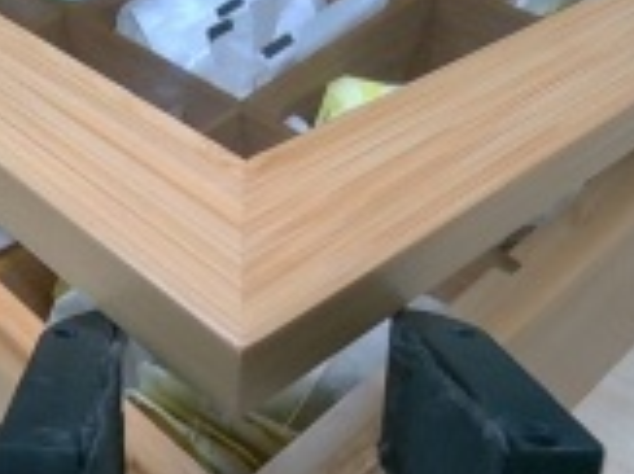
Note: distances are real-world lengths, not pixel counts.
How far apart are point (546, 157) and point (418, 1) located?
12.4cm

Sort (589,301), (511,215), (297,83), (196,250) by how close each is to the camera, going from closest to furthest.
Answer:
1. (196,250)
2. (511,215)
3. (589,301)
4. (297,83)

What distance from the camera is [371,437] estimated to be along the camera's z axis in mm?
133

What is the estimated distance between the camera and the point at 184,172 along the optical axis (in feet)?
0.318

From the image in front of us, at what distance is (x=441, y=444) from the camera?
3.27 inches

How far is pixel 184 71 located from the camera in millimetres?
202

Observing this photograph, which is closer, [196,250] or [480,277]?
[196,250]

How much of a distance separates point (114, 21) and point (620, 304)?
0.150 meters

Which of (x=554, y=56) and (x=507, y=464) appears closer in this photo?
(x=507, y=464)

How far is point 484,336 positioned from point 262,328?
0.027 meters

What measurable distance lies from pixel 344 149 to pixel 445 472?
4.2cm

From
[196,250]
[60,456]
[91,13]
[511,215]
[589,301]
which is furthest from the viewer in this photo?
[91,13]

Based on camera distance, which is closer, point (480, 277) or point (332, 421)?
point (332, 421)

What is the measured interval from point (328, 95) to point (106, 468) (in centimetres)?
14.8

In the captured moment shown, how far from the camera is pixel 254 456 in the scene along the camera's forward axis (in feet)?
0.453

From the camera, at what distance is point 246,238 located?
0.089 meters

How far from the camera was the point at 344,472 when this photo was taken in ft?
0.423

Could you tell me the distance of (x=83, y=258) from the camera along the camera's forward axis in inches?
3.56

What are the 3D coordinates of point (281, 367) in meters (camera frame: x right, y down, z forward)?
(-0.004, 0.013, 0.084)

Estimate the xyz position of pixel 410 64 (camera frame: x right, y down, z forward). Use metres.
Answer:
(0.023, -0.045, 0.234)

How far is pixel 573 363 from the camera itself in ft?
0.640

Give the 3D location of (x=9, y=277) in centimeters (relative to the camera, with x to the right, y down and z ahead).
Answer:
(-6.0, 0.8, 15.8)
